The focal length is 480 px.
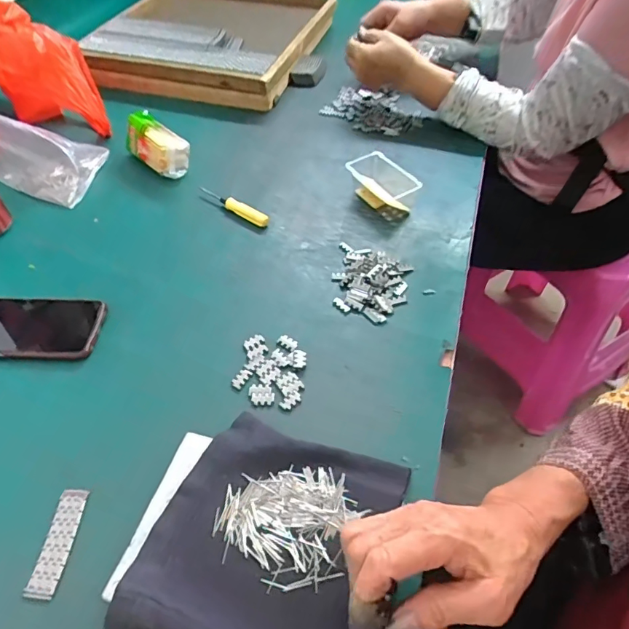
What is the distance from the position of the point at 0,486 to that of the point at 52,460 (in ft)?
0.155

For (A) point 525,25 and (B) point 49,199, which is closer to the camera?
(B) point 49,199

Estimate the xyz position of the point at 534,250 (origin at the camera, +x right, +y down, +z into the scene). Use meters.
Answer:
(0.386, -0.112, 0.843)

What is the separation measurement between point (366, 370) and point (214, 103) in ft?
1.878

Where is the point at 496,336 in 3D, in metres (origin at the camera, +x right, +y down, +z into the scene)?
(0.392, 0.048, 1.035)

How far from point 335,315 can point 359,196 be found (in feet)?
0.676

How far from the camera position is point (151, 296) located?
544 mm

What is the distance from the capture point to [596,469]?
13.38 inches

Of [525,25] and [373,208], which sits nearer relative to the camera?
[373,208]

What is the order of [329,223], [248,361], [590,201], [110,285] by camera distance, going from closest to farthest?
[248,361] → [110,285] → [329,223] → [590,201]

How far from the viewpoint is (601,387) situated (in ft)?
3.697

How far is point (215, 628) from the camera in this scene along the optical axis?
328mm

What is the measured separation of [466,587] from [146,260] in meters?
0.473

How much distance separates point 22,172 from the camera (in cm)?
67.2

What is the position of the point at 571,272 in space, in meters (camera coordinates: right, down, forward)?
(0.459, -0.075, 0.859)

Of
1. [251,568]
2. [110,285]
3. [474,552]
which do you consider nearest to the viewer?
[474,552]

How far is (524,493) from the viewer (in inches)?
13.27

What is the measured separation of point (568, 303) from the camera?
92.3 cm

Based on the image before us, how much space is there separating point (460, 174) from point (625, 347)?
67.3 cm

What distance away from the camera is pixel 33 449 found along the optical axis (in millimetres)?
458

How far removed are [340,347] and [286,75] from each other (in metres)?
0.549

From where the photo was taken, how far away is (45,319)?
1.690 feet
